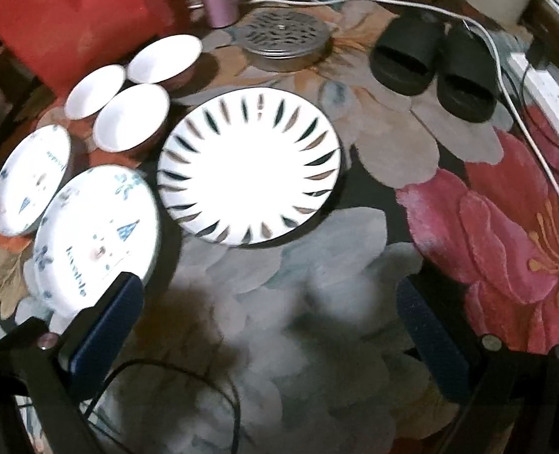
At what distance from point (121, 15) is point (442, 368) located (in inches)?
22.28

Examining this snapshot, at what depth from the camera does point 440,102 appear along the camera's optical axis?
1.164ft

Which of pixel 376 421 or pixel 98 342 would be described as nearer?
pixel 98 342

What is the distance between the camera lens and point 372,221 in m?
0.308

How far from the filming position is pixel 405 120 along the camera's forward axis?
350mm

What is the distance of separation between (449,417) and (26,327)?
0.352 metres

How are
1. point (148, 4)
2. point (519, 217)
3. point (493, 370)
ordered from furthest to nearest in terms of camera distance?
point (148, 4) → point (519, 217) → point (493, 370)

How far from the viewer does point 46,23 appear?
282 mm

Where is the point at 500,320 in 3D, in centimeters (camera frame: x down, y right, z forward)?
(10.9, 23.9, 25.4)

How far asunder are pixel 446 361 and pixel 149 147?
36.5cm

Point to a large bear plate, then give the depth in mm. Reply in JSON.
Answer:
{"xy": [98, 236], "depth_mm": 318}

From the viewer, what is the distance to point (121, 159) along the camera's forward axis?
1.200ft

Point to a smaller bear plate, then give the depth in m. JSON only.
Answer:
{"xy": [33, 180], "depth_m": 0.359}

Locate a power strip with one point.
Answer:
[548, 104]

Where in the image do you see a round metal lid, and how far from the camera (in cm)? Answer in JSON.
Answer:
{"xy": [285, 40], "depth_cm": 37.0}

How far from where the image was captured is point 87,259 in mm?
309

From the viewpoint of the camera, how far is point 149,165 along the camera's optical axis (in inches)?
14.08

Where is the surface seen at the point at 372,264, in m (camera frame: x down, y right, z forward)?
(0.039, 0.093, 0.293)

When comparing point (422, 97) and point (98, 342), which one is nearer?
point (98, 342)

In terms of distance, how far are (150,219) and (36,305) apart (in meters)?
0.218

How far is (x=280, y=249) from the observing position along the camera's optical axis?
307 mm

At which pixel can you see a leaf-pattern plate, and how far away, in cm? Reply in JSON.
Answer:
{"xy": [249, 165], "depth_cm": 34.1}
